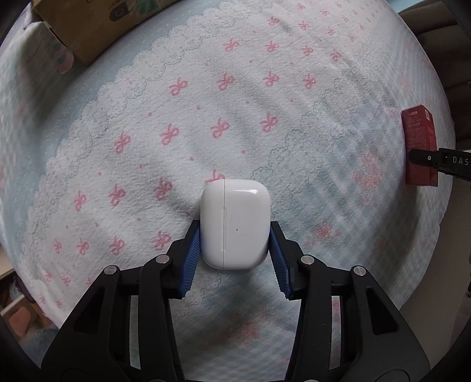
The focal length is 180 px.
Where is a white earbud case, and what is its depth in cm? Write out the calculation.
Pixel: (234, 217)
Endpoints: (200, 224), (269, 224)
Apparent size = 269 - 200 = 69 px
Real size ≈ 4.2 cm
Distance from the camera = focal length × real size / apparent size = 180 × 4.2 / 69 = 11.0 cm
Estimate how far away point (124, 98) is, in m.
0.114
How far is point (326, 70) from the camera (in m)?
0.140
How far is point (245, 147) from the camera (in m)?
0.132
